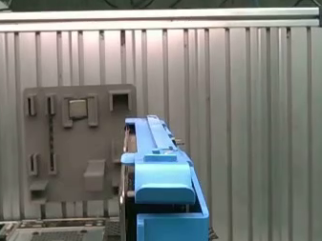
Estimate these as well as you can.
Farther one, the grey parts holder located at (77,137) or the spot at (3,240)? The grey parts holder located at (77,137).
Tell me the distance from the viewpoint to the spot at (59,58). 695 mm.
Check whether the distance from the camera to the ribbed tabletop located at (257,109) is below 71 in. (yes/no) Yes.
